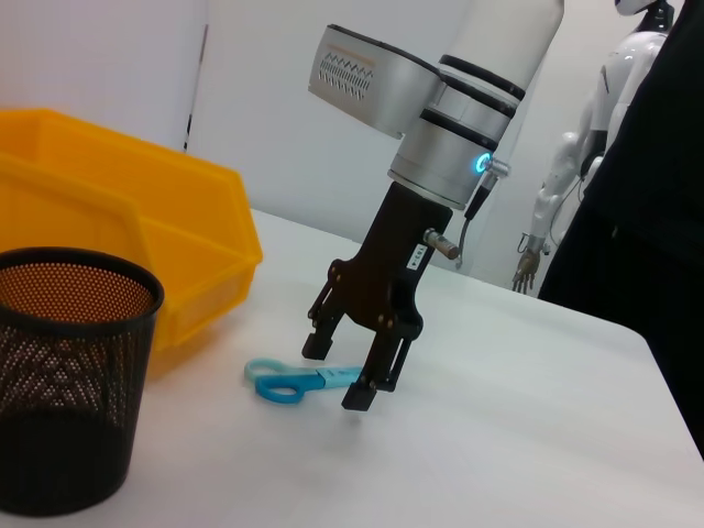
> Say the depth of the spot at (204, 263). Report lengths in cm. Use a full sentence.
The range from the camera to the spot at (204, 263) is 53.7 centimeters.
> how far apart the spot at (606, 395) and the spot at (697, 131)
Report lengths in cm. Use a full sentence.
The direct distance between the spot at (606, 395) and the spot at (697, 131) works out to 55.9 centimeters.
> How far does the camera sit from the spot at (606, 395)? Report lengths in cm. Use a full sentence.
The scene depth at the spot at (606, 395) is 59.9 centimeters.
